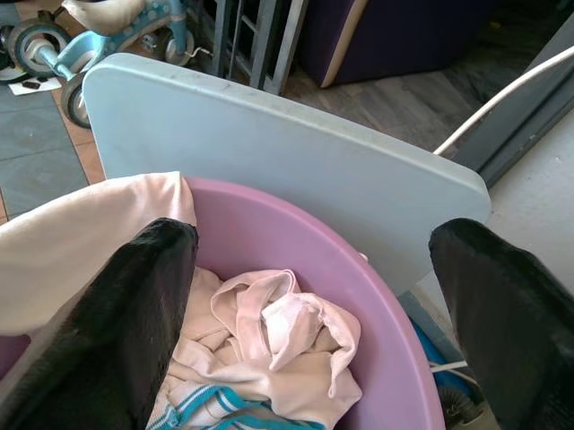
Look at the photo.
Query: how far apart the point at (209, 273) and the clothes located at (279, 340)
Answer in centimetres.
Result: about 10.9 cm
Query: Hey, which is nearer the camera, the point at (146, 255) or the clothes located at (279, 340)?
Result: the point at (146, 255)
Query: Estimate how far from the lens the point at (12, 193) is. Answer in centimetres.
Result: about 90.1 cm
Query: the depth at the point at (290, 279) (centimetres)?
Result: about 33.4 cm
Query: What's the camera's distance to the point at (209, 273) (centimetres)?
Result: about 36.2 cm
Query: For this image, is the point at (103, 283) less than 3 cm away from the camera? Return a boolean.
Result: false
